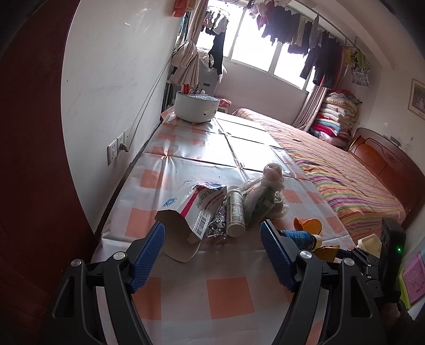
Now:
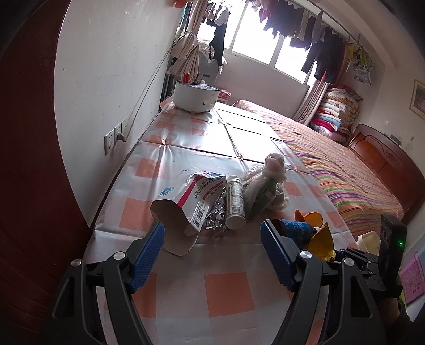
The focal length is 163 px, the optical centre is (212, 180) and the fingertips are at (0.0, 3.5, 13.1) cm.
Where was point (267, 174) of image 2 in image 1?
[265, 184]
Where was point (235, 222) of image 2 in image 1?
[236, 230]
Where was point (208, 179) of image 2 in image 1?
[209, 190]
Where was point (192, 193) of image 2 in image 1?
[194, 203]
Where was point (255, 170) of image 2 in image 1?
[254, 180]
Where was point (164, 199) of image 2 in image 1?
[168, 209]
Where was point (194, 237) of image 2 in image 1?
[196, 244]
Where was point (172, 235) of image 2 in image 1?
[175, 242]
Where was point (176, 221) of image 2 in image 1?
[179, 230]
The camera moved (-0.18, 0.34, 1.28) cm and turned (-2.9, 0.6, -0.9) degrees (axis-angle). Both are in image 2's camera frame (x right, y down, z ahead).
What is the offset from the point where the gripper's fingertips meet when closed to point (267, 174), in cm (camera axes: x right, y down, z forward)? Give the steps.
Match in image 1: (265, 184)
Lens distortion: small
Without the rotation = (265, 184) rotated by (2.9, -0.6, 0.9) degrees = (263, 177)
Disparity in x = 263 - 267 = -4 px, too small to triangulate
Depth ≈ 25.1 cm
Right of the camera ≈ 8.8 cm
Down from the camera ≈ -0.9 cm
From the fingertips = (right, down, depth) - fingertips = (8.8, -0.9, 25.1) - (0.0, 3.5, 13.1) = (8.8, -4.4, 12.0) cm
If I closed now, would that point be between the fingertips? no
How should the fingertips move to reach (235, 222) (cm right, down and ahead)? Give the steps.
Match in image 1: (236, 230)
Lens distortion: small
Without the rotation = (236, 230) rotated by (2.9, -0.6, 0.9) degrees = (233, 221)
Disparity in x = 233 - 235 = -2 px, too small to triangulate
Depth ≈ 22.0 cm
Right of the camera ≈ 3.2 cm
Down from the camera ≈ 5.9 cm
From the fingertips = (right, down, depth) - fingertips = (3.2, 5.9, 22.0) - (0.0, 3.5, 13.1) = (3.2, 2.4, 8.9) cm
If I closed now, would that point be between the fingertips? no
